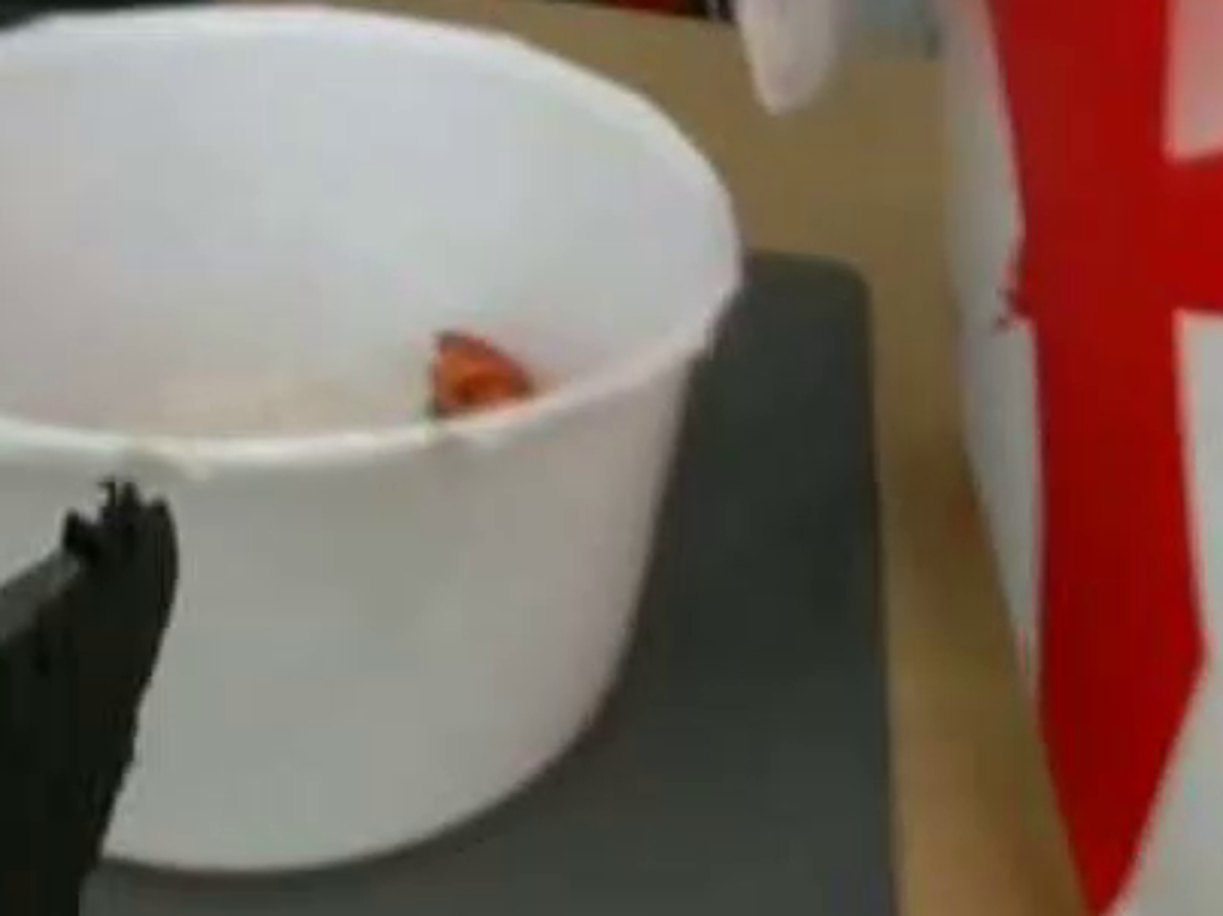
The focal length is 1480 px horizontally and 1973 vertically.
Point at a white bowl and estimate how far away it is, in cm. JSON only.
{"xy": [71, 247], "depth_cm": 44.1}
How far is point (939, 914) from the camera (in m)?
0.350
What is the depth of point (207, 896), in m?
0.333
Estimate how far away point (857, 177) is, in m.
0.678
